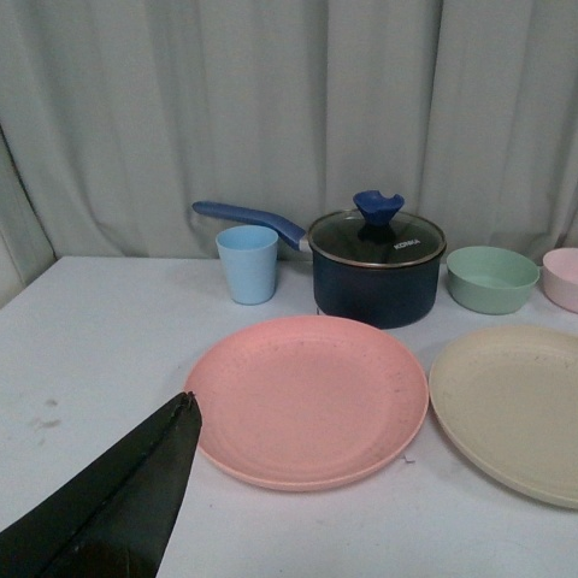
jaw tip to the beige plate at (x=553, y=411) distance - 40.5 cm
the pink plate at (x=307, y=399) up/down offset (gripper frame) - 24.7 cm down
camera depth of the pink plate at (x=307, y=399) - 46.2 cm
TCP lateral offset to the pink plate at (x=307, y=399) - 4.2 cm left
